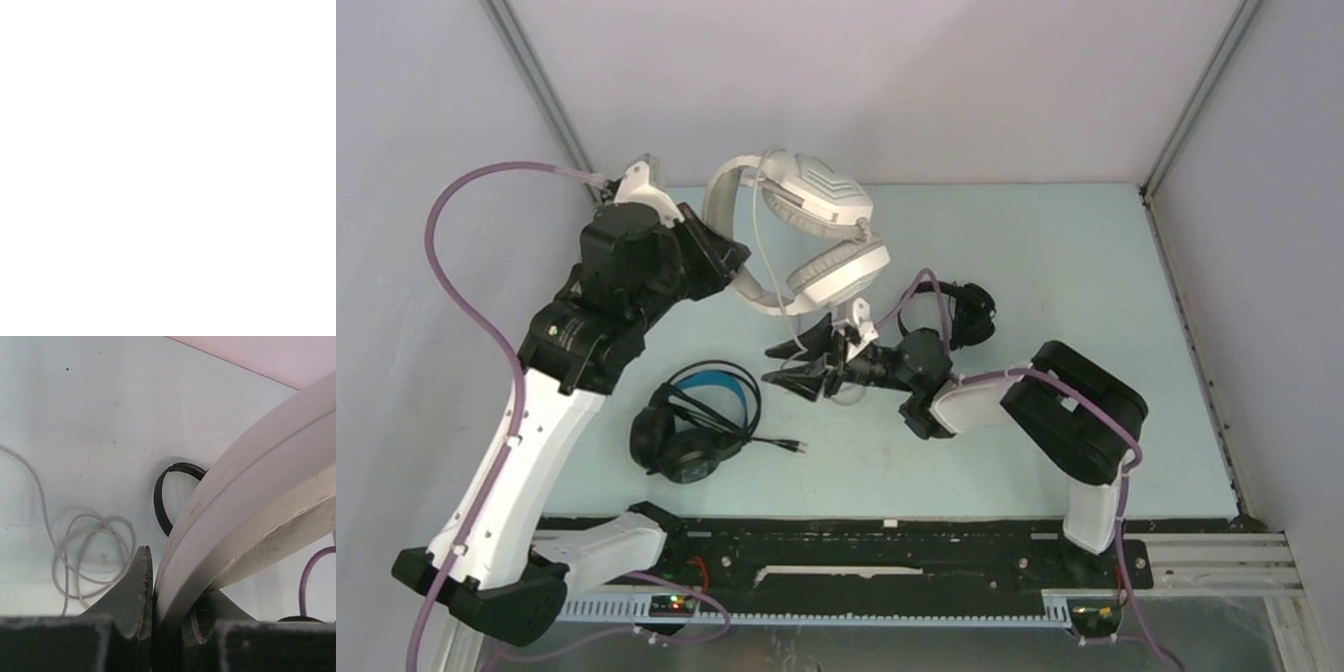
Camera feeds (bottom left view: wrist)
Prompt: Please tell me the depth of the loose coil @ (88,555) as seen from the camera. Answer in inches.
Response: 19.8

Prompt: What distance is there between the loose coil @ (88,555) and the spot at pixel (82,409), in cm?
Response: 23.0

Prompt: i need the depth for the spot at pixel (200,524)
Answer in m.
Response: 0.083

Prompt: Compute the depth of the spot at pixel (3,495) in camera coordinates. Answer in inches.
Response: 18.1

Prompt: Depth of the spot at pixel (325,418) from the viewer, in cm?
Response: 7.0

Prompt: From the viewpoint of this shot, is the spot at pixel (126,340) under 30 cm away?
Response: No

